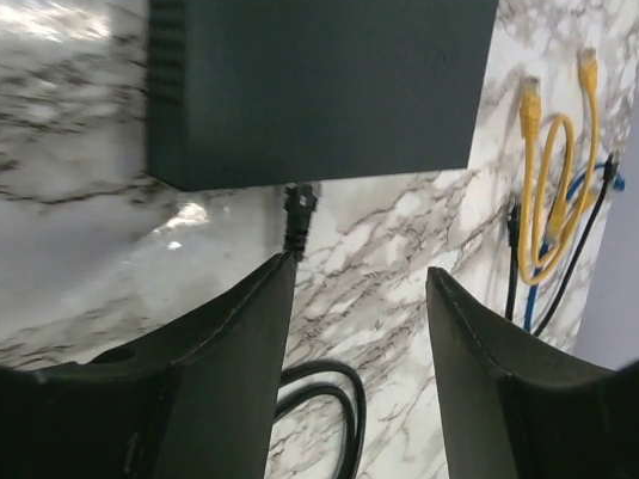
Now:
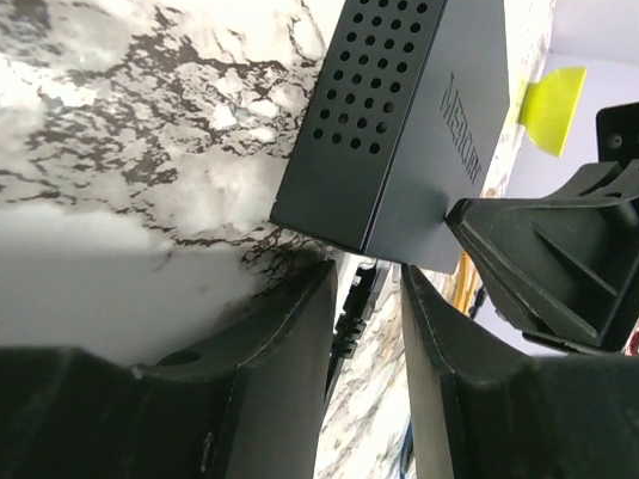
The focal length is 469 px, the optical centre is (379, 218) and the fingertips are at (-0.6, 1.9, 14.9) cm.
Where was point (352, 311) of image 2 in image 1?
[290, 222]
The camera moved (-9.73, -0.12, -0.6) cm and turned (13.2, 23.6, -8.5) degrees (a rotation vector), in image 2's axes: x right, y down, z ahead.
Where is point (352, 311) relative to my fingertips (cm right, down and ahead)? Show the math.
Match in image 1: (290, 222)
Lens distortion: small
Corrected for the turn = (290, 222) rotated by (-13.2, -23.6, 8.5) degrees = (43, 312)
Disparity in x = 43 - 352 = -309 px
Pixels from centre = 43 - 379 = -336 px
Depth = (focal length * move right - pixels from centre * move ahead) / disparity = (469 * (-9.73) - (-336) * (-0.6)) / (-309) = (-4563.37 - 201.6) / (-309) = -4764.97 / (-309) = 15.4 cm
Right of the camera = (x - centre x) * depth / focal length = (352 - 379) * 15.4 / 469 = -0.9 cm
Down from the camera = (y - centre y) * depth / focal length = (311 - 218) * 15.4 / 469 = 3.1 cm
Offset = (right, down, depth) - fingertips = (-0.9, 3.1, 15.4) - (-0.6, 1.9, 14.9) = (-0.3, 1.2, 0.5) cm
If I closed now, would that point be between the fingertips? maybe
